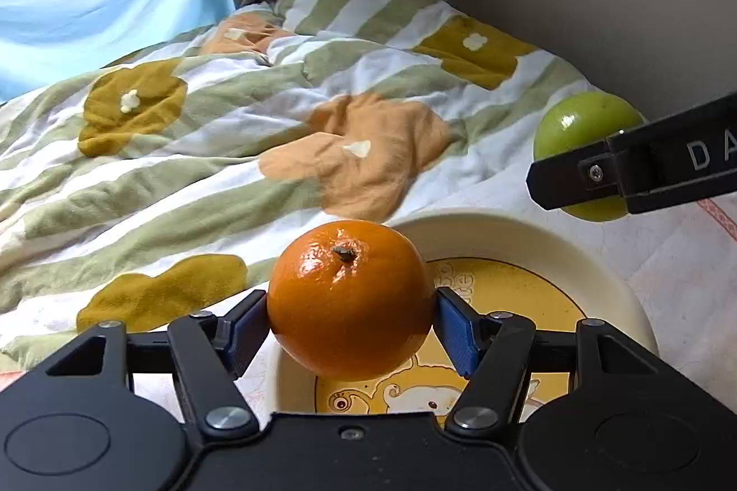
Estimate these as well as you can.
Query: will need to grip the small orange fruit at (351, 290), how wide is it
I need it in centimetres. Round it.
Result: 5 centimetres
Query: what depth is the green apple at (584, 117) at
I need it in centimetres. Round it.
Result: 14 centimetres
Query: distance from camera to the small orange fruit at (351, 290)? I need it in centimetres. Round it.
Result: 12 centimetres
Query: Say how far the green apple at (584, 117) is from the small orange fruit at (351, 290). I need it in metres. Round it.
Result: 0.10 metres
